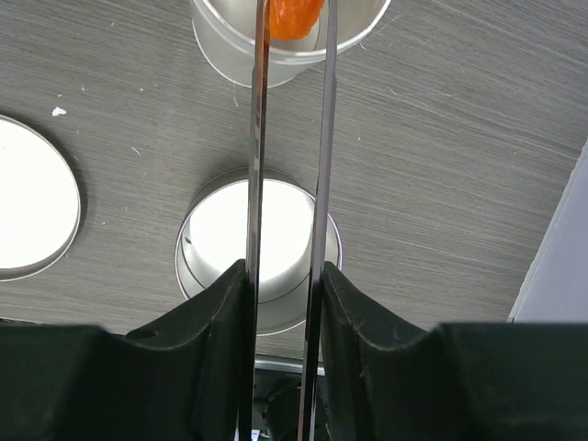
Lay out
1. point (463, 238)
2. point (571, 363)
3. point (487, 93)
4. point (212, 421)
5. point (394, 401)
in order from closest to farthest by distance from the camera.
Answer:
point (571, 363), point (394, 401), point (212, 421), point (487, 93), point (463, 238)

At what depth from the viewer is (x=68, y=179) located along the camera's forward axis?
0.299 m

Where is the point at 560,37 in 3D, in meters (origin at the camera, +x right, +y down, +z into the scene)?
(0.272, -0.188, 0.358)

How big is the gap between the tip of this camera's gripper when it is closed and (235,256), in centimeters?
20.5

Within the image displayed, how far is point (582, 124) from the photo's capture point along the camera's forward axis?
0.390 meters

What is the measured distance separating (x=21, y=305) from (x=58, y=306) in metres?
0.030

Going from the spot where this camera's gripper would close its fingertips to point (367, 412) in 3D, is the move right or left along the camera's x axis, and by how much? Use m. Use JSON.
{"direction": "right", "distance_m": 0.017}

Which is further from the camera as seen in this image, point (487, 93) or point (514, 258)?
point (514, 258)

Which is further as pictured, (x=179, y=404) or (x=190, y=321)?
(x=190, y=321)

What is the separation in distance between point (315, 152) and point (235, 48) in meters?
0.158

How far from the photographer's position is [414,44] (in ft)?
1.087

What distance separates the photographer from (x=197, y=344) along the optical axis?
66 millimetres

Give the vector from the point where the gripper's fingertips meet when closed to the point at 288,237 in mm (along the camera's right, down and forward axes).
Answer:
(1, -5, 205)

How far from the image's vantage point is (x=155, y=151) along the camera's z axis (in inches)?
12.25

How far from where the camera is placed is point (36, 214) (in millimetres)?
303

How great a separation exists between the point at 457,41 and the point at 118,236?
364 millimetres

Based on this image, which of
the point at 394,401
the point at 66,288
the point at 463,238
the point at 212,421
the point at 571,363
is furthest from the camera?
the point at 463,238

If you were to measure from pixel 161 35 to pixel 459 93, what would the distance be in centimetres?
28.0

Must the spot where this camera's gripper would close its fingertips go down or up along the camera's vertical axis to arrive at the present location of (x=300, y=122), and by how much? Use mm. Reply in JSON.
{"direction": "up", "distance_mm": 111}

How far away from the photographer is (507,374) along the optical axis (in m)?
0.032

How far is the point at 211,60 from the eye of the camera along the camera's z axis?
0.285 metres

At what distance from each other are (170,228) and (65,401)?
0.310 meters

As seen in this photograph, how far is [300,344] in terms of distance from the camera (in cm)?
38.8

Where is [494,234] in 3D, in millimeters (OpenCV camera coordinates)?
(231, 11, 403)

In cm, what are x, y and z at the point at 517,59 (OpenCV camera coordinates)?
(22.7, -16.5, 35.5)

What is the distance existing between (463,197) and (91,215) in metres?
0.366

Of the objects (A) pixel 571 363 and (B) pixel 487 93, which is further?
(B) pixel 487 93
